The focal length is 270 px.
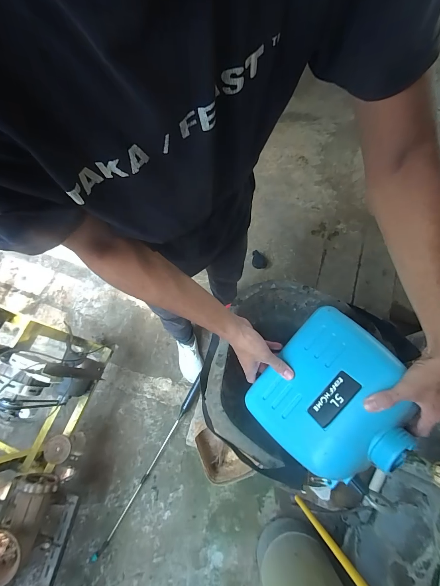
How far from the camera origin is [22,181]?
20.6 centimetres

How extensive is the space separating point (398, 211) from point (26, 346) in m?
1.055

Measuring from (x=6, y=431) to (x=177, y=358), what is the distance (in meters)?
0.937

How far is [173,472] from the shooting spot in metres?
1.255

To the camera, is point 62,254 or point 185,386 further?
point 62,254

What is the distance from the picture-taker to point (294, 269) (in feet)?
5.278

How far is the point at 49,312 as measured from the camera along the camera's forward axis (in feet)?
5.273

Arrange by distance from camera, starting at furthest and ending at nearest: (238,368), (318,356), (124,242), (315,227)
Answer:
(315,227)
(238,368)
(318,356)
(124,242)

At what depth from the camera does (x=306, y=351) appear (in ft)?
1.634

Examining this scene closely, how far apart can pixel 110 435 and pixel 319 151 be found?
2262mm

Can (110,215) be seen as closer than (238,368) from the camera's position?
Yes

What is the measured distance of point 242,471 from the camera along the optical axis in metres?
1.002

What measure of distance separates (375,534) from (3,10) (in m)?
1.429

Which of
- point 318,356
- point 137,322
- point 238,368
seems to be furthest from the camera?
point 137,322

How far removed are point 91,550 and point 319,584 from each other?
0.991 meters

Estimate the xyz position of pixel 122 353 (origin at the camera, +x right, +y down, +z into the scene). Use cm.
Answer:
(-53.0, 33.0, 146.0)

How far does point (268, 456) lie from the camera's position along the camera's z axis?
0.514m

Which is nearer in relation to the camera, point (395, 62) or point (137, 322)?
point (395, 62)

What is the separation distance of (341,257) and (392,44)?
5.040 feet

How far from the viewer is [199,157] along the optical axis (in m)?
0.268

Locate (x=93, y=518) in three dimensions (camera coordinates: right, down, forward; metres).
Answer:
(-0.577, 1.032, 1.228)

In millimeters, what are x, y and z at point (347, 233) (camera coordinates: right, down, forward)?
(819, -386, 1728)

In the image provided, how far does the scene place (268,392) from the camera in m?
0.506
